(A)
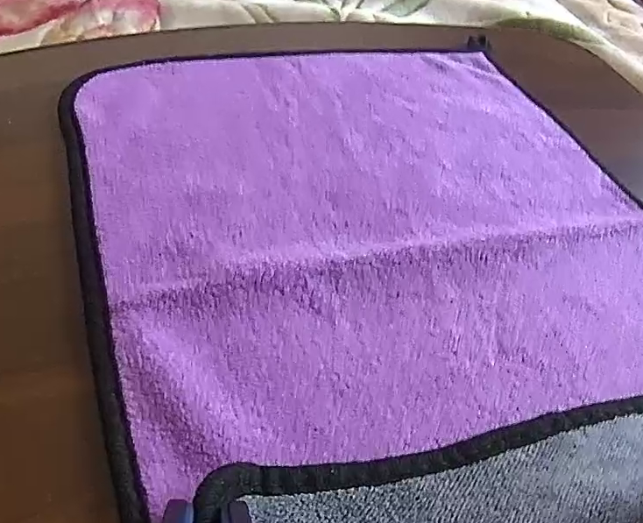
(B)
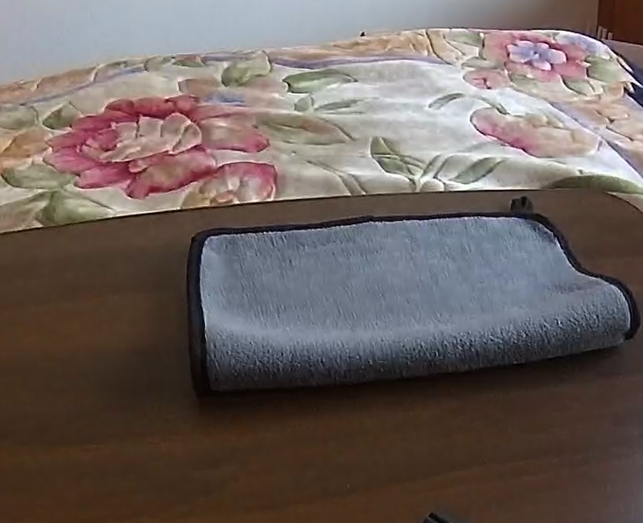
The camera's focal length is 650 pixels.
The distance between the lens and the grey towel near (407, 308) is 429 millimetres.
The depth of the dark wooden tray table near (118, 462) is 323 millimetres.
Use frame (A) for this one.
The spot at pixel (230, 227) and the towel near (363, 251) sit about 54 millimetres from each other.
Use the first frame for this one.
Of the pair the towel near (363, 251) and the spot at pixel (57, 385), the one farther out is the towel near (363, 251).
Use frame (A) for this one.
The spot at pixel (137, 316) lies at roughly 221 millimetres from the camera.
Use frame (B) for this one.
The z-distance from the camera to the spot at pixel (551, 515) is 302 millimetres.
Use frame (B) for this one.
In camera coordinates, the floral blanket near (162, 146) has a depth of 729 millimetres.
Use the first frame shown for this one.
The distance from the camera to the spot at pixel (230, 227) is 263 millimetres.
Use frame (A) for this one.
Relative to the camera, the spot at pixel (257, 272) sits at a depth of 240 millimetres.
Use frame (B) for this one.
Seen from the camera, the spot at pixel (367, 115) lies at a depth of 801 millimetres.
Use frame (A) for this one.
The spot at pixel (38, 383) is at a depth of 201 millimetres.
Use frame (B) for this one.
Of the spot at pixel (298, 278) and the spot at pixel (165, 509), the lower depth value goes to the spot at pixel (165, 509).
